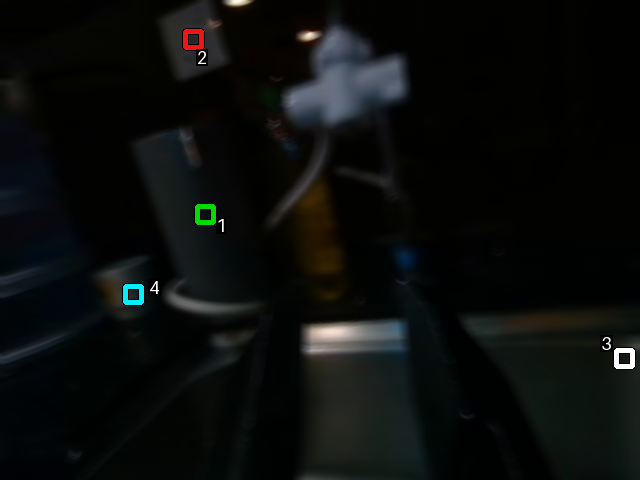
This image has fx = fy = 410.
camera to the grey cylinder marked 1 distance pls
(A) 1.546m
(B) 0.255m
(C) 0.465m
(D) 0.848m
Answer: C
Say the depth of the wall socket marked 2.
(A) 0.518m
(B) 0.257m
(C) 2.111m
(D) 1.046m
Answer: A
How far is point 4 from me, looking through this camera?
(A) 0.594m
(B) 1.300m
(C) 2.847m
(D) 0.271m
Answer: A
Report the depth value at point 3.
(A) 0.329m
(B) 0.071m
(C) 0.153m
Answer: A
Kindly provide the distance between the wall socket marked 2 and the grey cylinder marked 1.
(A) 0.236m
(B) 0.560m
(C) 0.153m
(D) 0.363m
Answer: A
